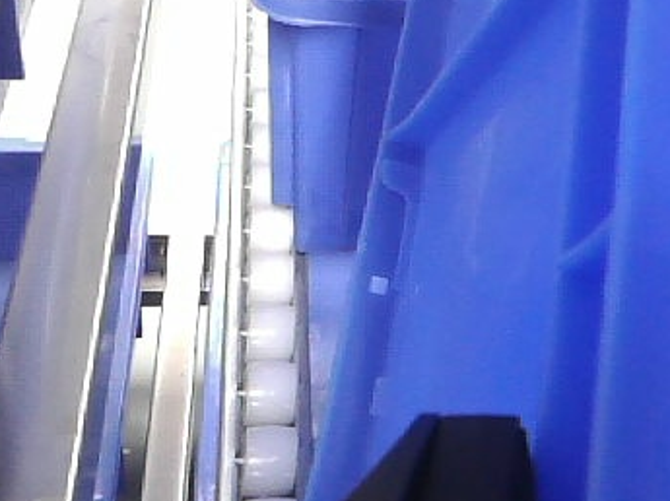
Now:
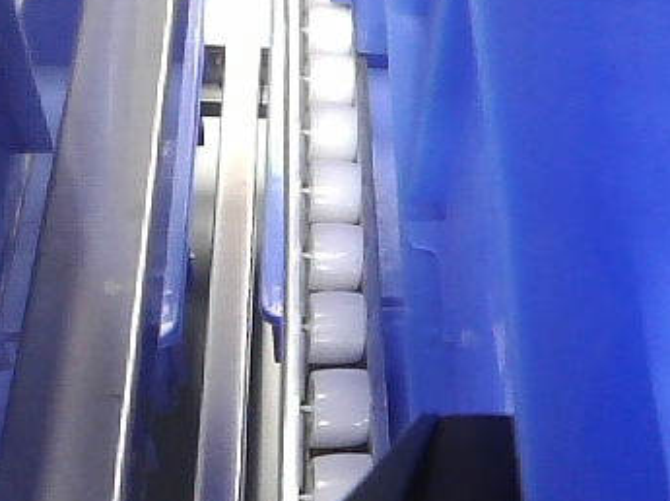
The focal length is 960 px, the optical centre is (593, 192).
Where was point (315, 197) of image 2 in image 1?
[250, 399]
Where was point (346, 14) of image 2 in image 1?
[287, 215]
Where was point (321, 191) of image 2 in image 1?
[256, 393]
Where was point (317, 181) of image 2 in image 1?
[253, 383]
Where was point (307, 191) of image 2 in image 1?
[243, 393]
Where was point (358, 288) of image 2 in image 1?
[291, 493]
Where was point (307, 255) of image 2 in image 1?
[241, 460]
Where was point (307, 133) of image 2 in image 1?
[245, 334]
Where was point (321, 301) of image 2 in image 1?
out of view
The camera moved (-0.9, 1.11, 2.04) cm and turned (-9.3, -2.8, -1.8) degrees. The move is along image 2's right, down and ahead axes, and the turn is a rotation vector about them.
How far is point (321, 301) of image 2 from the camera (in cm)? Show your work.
Same point in image 1: out of view, so can't triangulate
Depth by eye ≈ 41.1 cm
